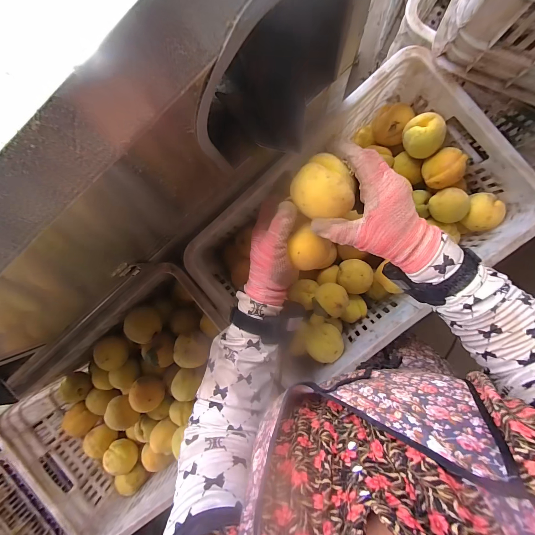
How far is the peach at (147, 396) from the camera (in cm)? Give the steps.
Edges: (128, 394), (165, 394)
Actual size ≈ 8.1 cm
Size in the image = 165 - 128 = 37 px
Focal length ≈ 280 px
Depth = focal length * actual size / size in the image = 280 * 8.1 / 37 = 61.3 cm
